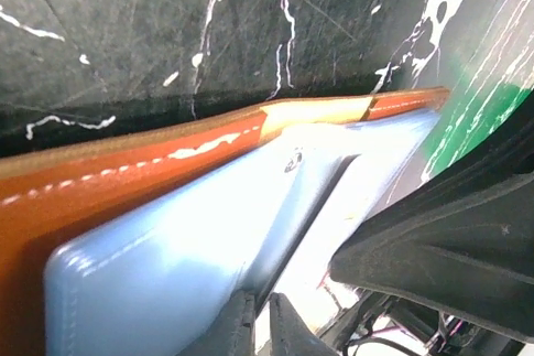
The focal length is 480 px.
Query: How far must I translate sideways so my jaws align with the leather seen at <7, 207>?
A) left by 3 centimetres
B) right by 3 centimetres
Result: A
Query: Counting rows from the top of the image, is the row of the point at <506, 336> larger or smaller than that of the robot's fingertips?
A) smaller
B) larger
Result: B
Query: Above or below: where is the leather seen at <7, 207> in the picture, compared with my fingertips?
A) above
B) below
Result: A
